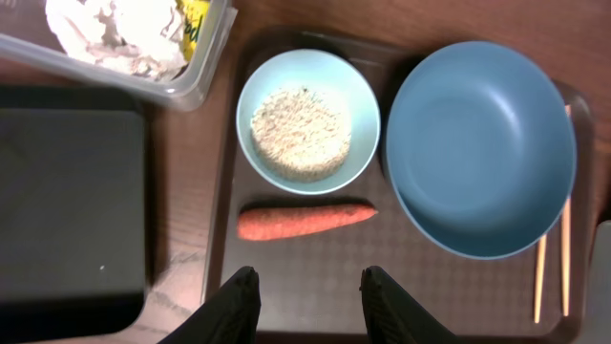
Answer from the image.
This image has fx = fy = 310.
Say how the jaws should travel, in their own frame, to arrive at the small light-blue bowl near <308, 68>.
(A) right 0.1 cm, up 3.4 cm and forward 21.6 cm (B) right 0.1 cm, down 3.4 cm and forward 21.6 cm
(A) right 0.1 cm, up 3.4 cm and forward 21.6 cm
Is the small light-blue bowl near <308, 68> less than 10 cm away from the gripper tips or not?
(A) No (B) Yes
(A) No
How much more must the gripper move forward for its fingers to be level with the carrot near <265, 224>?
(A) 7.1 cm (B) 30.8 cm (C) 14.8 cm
(C) 14.8 cm
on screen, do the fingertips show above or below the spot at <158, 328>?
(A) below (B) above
(B) above
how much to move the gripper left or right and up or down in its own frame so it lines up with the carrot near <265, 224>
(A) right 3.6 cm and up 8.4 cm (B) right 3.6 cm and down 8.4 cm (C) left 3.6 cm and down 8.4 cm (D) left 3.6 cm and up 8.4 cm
(C) left 3.6 cm and down 8.4 cm
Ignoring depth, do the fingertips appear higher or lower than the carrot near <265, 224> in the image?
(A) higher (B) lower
(B) lower
